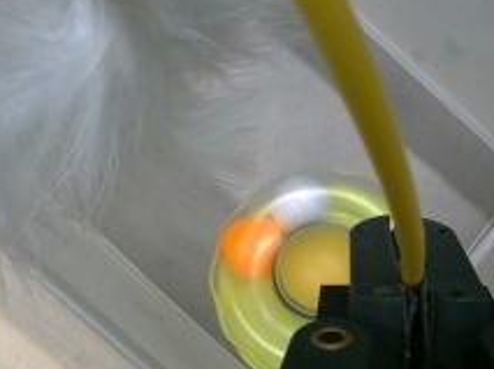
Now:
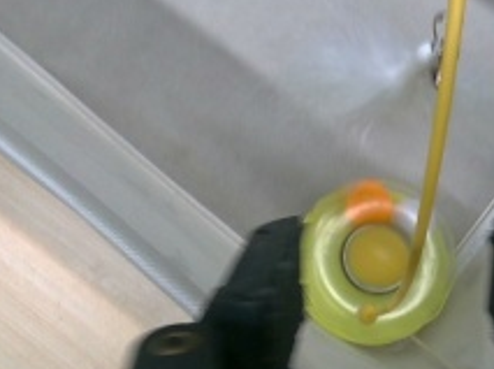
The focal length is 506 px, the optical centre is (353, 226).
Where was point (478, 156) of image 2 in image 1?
hidden
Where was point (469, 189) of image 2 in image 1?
hidden
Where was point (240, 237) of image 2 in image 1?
[211, 337]
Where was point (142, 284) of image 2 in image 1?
out of view
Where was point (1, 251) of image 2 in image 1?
out of view
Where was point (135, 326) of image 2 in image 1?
out of view
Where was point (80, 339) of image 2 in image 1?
out of view
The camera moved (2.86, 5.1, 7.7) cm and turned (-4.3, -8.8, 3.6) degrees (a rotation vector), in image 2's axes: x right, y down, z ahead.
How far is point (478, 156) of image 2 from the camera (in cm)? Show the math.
Match in image 1: hidden, so can't triangulate
Depth by eye: about 31.7 cm
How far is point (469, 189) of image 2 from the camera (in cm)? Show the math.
Match in image 1: hidden, so can't triangulate
Depth by eye: about 31.6 cm
